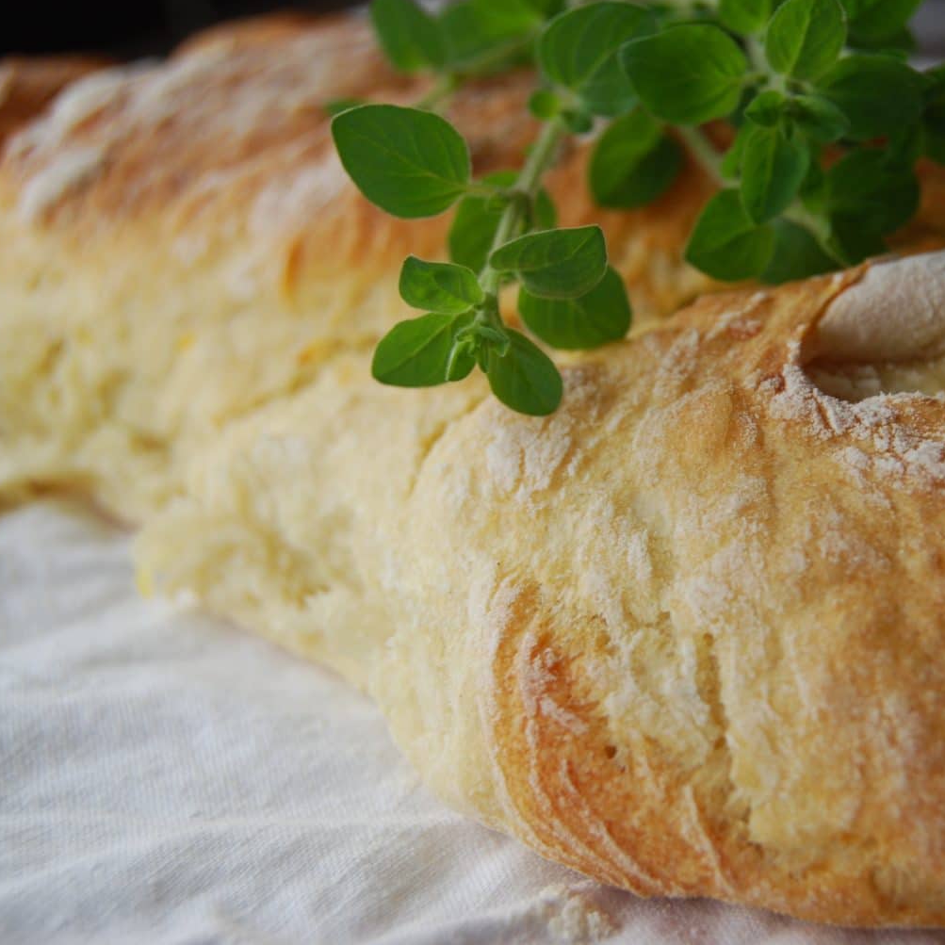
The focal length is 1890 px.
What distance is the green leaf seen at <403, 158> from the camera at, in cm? 25.1
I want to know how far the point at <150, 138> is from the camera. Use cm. 34.0
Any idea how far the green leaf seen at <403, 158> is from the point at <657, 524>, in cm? 5.9
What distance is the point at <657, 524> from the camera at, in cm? 24.5
